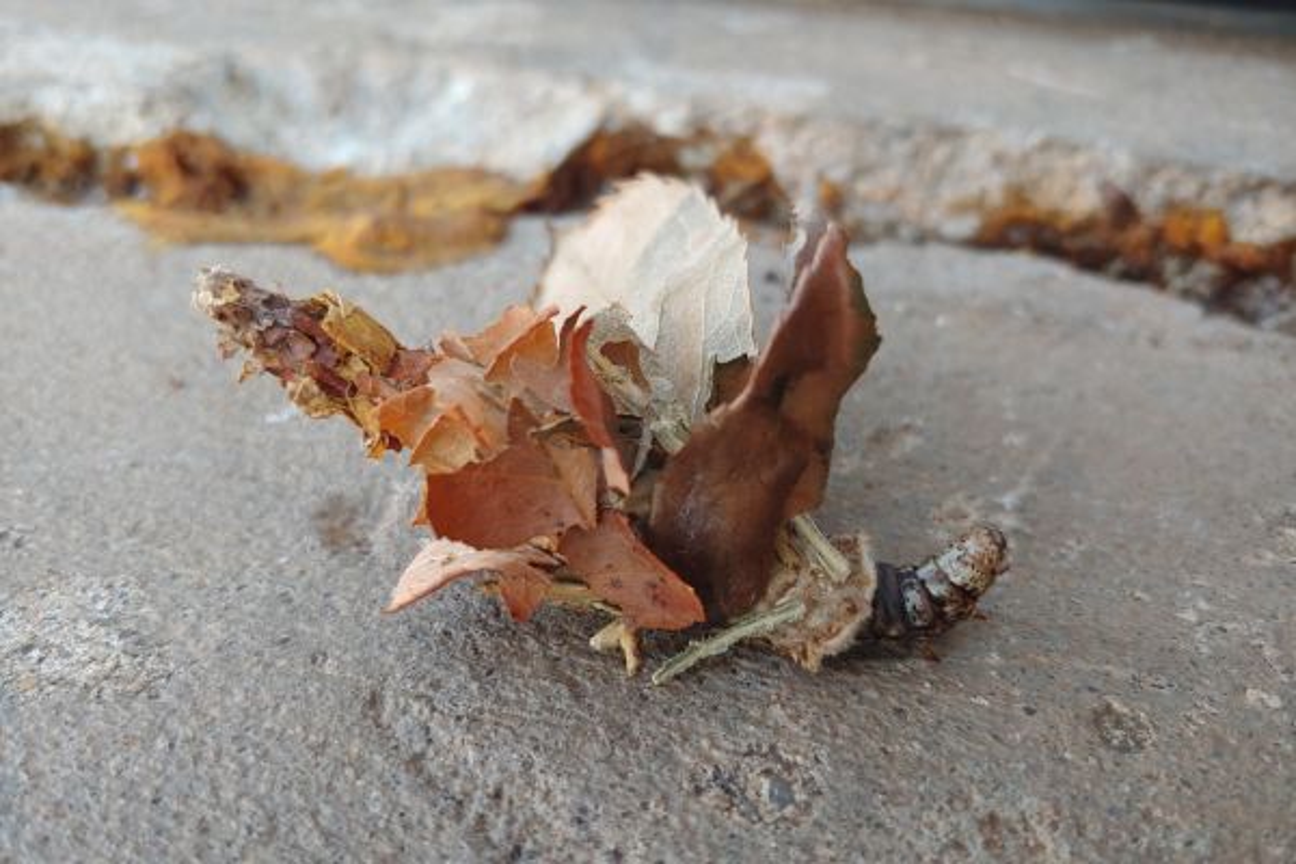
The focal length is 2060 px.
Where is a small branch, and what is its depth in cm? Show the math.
Location: (729, 638)
Edges: (653, 677), (802, 603)
Size in pixels = √((802 - 653)² + (677 - 603)²) = 166 px
True size ≈ 1.1 cm
Distance from the camera = focal length · true size / size in pixels = 2060 · 1.1 / 166 = 13.7 cm
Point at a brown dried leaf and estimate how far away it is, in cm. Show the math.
Location: (765, 437)
Edges: (696, 584), (843, 234)
Size in pixels = √((843 - 696)² + (584 - 234)²) = 380 px
True size ≈ 2.3 cm
Distance from the camera = focal length · true size / size in pixels = 2060 · 2.3 / 380 = 12.5 cm
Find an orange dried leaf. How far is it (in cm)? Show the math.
Location: (515, 493)
Edges: (428, 515), (597, 471)
Size in pixels = √((597 - 428)² + (515 - 471)²) = 175 px
True size ≈ 1.1 cm
Distance from the camera = focal length · true size / size in pixels = 2060 · 1.1 / 175 = 12.9 cm
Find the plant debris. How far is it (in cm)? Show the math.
Location: (629, 437)
Edges: (201, 301), (1005, 554)
Size in pixels = √((1005 - 201)² + (554 - 301)²) = 843 px
True size ≈ 5.3 cm
Distance from the camera = focal length · true size / size in pixels = 2060 · 5.3 / 843 = 13.0 cm
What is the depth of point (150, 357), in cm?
17.2
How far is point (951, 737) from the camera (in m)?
0.129
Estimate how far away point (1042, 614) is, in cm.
14.0
